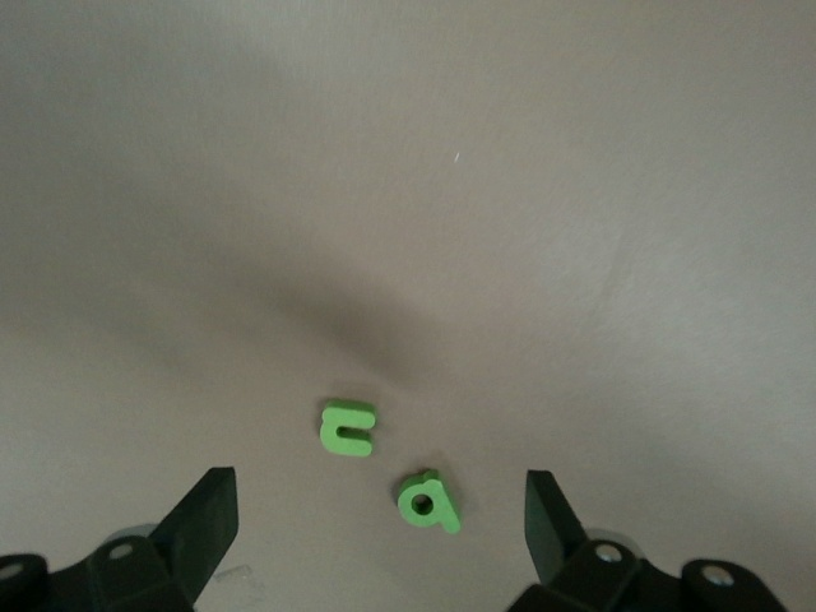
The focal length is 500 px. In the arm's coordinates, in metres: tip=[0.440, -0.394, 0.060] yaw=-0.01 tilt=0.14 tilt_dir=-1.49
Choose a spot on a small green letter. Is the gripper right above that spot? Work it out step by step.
Small green letter: pixel (426, 504)
Going straight down, the gripper lands at: (387, 412)
Offset right in the image: about 0.017 m
Offset up in the image: about -0.049 m
Image right, in the arm's axes = (cos(yaw), sin(yaw)) = (cos(-0.01), sin(-0.01)) = (1.000, -0.010)
Image up, in the arm's axes = (-sin(yaw), cos(yaw)) = (0.010, 1.000)
Move = offset right * image right + offset up * image up = 0.017 * (1.000, -0.010) + (-0.049) * (0.010, 1.000) = (0.017, -0.049) m
Goal = tip + move = (0.440, -0.394) + (0.017, -0.049) = (0.457, -0.443) m
Distance to move = sqrt(0.017^2 + (-0.049)^2) = 0.052 m
Lined up (within 0.02 m)? 0.052 >= 0.02, so no
